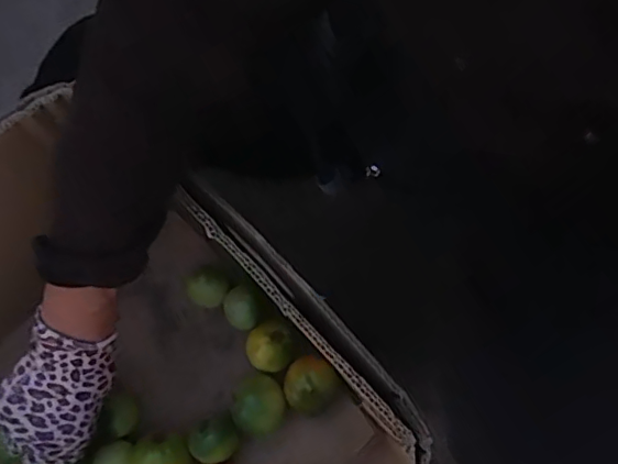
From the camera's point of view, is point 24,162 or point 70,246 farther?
point 24,162

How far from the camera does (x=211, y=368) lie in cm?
56.3

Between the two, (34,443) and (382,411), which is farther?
(34,443)

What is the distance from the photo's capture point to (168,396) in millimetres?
556

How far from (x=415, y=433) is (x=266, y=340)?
20.1 cm

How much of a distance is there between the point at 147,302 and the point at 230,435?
14.7cm

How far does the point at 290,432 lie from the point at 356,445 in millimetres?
59

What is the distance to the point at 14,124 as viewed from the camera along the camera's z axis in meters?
0.427

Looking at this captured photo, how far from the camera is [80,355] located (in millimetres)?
436

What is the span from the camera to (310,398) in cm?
51.0

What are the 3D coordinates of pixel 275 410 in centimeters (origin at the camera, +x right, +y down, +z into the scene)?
(-2.8, 15.1, 51.6)

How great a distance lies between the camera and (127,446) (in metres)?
0.535

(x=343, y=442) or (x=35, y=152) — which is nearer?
(x=35, y=152)

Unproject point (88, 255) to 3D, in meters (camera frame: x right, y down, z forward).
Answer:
(-0.138, 0.015, 0.383)

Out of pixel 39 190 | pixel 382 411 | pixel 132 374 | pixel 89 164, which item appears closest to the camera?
pixel 382 411

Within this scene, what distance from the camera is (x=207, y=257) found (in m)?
0.561

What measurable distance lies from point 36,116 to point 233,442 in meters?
0.305

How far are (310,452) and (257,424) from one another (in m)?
0.061

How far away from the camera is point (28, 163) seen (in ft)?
1.523

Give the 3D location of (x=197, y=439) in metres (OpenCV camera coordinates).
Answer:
(-0.095, 0.176, 0.517)

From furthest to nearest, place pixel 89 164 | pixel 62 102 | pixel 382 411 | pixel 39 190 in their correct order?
pixel 39 190 → pixel 62 102 → pixel 89 164 → pixel 382 411

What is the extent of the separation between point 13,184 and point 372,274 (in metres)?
0.285

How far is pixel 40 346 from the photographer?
44.0 cm
